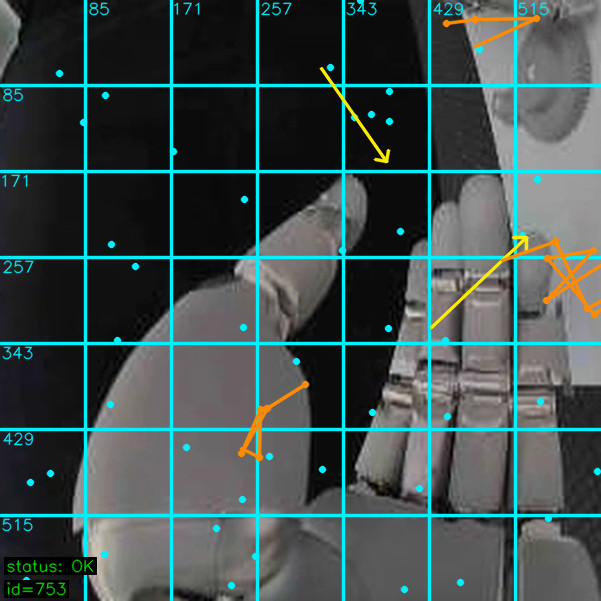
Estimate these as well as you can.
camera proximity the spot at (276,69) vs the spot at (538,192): spot at (538,192)
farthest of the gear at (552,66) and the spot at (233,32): spot at (233,32)
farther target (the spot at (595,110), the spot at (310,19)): spot at (310,19)
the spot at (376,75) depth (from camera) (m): 0.716
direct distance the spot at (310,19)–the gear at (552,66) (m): 0.876
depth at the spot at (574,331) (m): 0.132
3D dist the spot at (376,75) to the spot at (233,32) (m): 0.451
